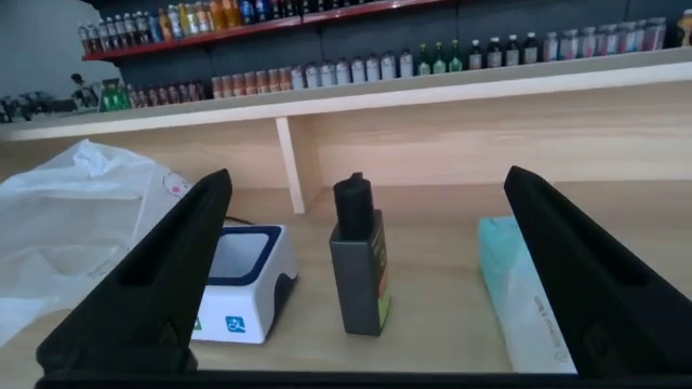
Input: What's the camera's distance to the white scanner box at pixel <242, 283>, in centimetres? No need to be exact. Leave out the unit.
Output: 33
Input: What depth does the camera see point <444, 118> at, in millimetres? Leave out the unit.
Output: 525
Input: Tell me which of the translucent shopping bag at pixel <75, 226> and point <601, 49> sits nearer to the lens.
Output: translucent shopping bag at pixel <75, 226>
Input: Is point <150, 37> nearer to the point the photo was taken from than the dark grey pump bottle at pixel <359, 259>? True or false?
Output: false
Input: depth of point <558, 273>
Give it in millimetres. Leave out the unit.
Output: 93
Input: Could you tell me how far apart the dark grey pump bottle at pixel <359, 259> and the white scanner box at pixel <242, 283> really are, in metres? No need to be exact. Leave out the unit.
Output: 0.11
